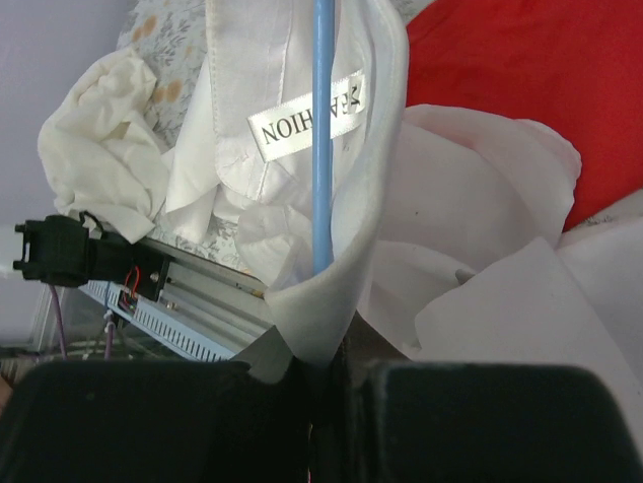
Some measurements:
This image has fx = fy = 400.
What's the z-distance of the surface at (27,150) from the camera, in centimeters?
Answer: 74.4
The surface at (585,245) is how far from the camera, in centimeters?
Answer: 28.2
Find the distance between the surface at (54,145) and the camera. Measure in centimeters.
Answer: 59.8
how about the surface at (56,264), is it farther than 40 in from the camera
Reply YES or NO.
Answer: NO
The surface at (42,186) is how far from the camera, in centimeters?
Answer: 77.2
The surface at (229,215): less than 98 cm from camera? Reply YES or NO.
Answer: YES
